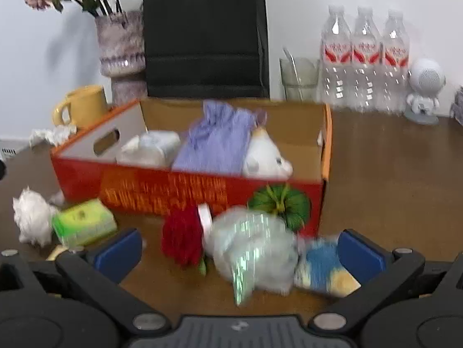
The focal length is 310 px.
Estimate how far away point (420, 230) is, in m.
0.28
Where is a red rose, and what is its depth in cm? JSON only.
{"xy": [181, 230], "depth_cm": 25.5}
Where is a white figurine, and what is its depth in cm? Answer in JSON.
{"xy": [264, 161], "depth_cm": 35.8}
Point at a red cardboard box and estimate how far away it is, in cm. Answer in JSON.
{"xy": [85, 165], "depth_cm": 31.6}
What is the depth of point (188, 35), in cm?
57.9
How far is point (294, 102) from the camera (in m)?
0.46
